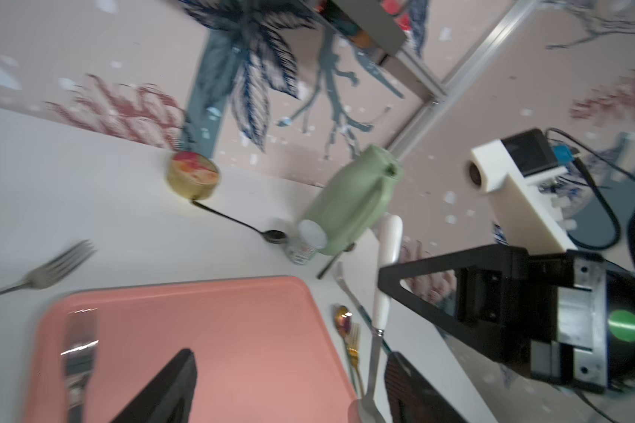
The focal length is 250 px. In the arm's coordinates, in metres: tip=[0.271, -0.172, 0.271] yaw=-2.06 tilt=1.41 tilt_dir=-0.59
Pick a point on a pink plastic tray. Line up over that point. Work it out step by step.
Pink plastic tray: at (273, 390)
Where the gripper would land: below the picture
Error right in the picture ≈ 0.127 m
Error up in the picture ≈ 0.094 m
Picture right, in the arm's axes = (cos(yaw), sin(yaw)) = (cos(-2.06), sin(-2.06)) = (-0.470, -0.883)
Picture up, in the arm's axes = (-sin(yaw), cos(yaw)) = (0.883, -0.470)
Move = error right * picture right + error up * picture up = 0.127 * (-0.470, -0.883) + 0.094 * (0.883, -0.470) = (0.023, -0.156) m
Target = tip + move = (0.271, -0.172) + (0.023, -0.156) = (0.294, -0.328) m
Distance to move = sqrt(0.023^2 + (-0.156)^2) = 0.158 m
Lined up before the move (within 0.02 m)? 0.158 >= 0.02, so no
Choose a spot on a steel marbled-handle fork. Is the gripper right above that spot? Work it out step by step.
Steel marbled-handle fork: at (52, 272)
Where the gripper would land: below the picture
Error right in the picture ≈ -0.174 m
Error up in the picture ≈ 0.154 m
Picture right, in the arm's axes = (cos(yaw), sin(yaw)) = (cos(-2.06), sin(-2.06)) = (-0.470, -0.883)
Picture up, in the arm's axes = (-sin(yaw), cos(yaw)) = (0.883, -0.470)
Move = error right * picture right + error up * picture up = -0.174 * (-0.470, -0.883) + 0.154 * (0.883, -0.470) = (0.218, 0.081) m
Target = tip + move = (0.271, -0.172) + (0.218, 0.081) = (0.489, -0.091) m
Distance to move = sqrt(0.218^2 + 0.081^2) = 0.233 m
Lined up (within 0.02 m)? 0.233 >= 0.02, so no
